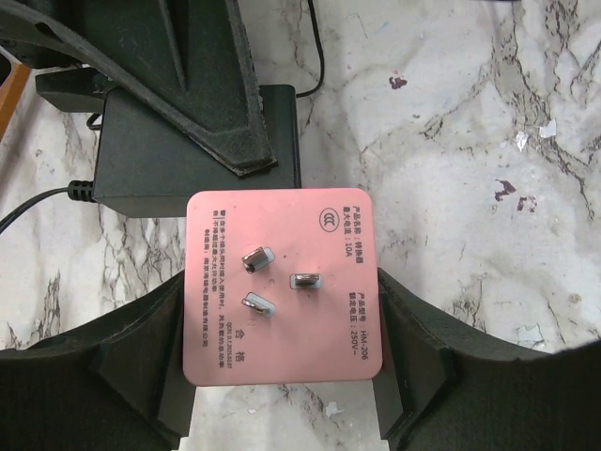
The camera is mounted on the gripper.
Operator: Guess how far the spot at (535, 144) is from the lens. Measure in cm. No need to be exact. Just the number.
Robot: 17
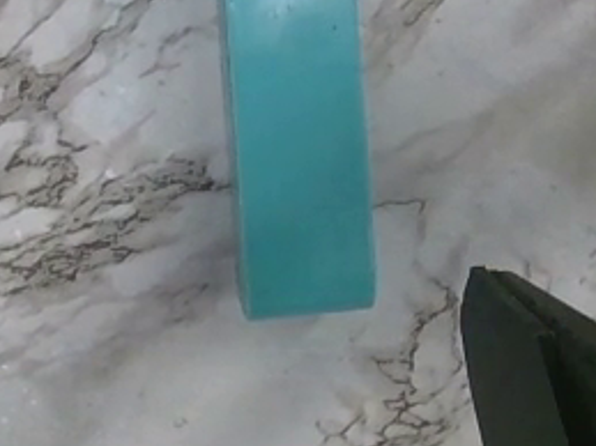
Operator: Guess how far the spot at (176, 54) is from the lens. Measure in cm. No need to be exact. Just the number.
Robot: 25
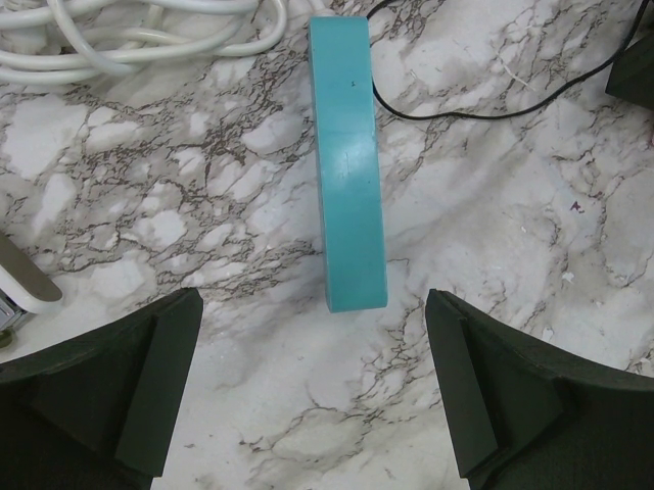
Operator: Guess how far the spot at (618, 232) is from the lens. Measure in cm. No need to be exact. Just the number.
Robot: 26
